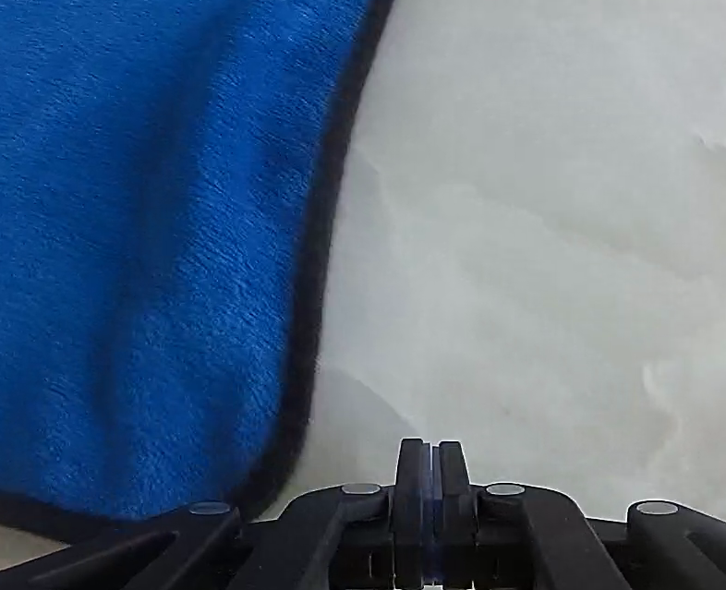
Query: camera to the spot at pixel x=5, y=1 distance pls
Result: 25.8 cm
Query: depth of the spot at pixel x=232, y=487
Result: 16.3 cm
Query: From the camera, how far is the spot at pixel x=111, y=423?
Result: 17.1 cm
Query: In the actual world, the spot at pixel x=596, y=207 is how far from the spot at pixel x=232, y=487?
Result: 14.6 cm
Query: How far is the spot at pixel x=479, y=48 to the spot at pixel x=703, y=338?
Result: 13.9 cm
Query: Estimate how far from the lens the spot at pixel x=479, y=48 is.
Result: 25.5 cm
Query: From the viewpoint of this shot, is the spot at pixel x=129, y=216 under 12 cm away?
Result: No
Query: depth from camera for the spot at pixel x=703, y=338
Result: 19.8 cm
